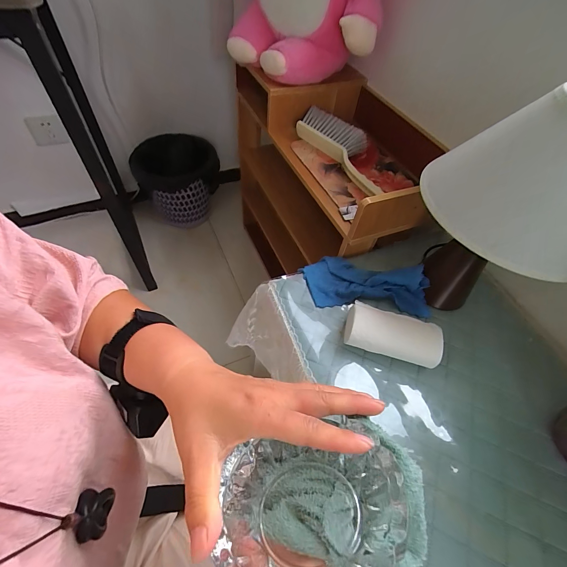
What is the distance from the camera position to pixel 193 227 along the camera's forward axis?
1237 mm

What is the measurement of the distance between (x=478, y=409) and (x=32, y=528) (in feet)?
1.567

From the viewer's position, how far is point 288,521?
189mm

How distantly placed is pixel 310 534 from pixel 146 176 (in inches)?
42.97

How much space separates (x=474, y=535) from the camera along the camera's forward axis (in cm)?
32.5

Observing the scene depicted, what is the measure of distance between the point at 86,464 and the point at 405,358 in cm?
37.2

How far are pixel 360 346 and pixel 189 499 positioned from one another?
296mm

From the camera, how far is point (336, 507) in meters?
0.191

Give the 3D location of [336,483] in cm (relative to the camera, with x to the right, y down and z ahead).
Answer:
(3.6, 13.7, 20.5)

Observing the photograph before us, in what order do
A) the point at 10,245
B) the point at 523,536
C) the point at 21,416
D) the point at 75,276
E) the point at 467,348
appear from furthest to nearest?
the point at 467,348
the point at 523,536
the point at 75,276
the point at 10,245
the point at 21,416

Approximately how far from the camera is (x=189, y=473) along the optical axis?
0.588 ft

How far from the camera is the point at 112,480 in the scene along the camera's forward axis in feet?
0.882

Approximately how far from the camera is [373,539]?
6.53 inches

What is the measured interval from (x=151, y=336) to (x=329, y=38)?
2.227ft

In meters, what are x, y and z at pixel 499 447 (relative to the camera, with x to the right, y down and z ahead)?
(0.272, 0.208, 0.378)

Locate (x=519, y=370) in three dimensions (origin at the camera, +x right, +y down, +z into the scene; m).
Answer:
(0.351, 0.129, 0.445)

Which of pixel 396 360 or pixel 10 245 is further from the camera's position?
pixel 396 360

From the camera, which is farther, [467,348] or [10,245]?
[467,348]

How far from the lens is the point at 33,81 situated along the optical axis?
32.60 inches

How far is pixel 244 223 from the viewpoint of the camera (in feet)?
4.052

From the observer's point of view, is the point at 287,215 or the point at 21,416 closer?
the point at 21,416

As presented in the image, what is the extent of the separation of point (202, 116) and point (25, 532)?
1.334 metres

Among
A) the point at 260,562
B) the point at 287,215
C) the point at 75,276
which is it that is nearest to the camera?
the point at 260,562
